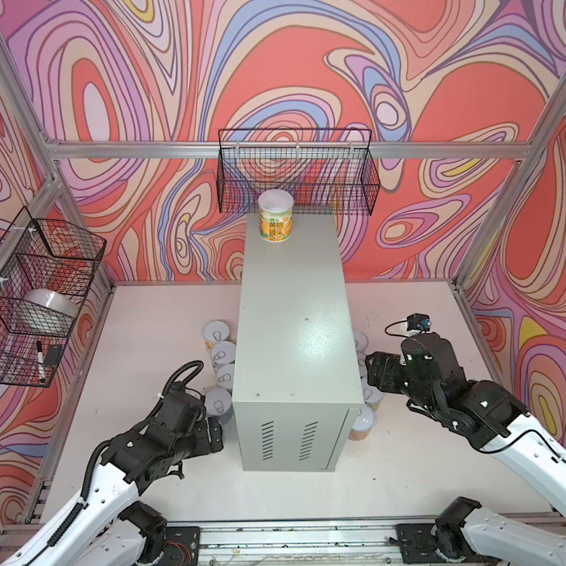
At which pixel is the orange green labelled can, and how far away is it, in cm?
(361, 431), 85.2 cm
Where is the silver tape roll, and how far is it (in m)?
(47, 310), 0.715 m
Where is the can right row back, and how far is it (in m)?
(361, 342), 1.014 m
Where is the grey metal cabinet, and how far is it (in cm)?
(297, 392), 58.8 cm
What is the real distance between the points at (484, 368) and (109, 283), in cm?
118.9
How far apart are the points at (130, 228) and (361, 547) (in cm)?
102.0
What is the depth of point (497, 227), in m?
1.093
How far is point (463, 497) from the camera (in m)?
0.695
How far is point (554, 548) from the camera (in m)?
0.510
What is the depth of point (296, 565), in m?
0.739
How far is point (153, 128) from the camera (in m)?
0.899
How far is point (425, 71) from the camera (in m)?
0.827
